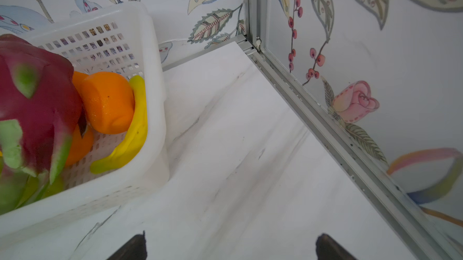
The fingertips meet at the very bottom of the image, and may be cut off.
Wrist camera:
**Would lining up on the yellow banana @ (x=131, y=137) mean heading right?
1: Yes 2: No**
2

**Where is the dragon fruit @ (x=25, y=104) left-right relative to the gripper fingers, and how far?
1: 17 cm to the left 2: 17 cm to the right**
1

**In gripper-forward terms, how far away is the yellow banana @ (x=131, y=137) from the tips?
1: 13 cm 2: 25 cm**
1

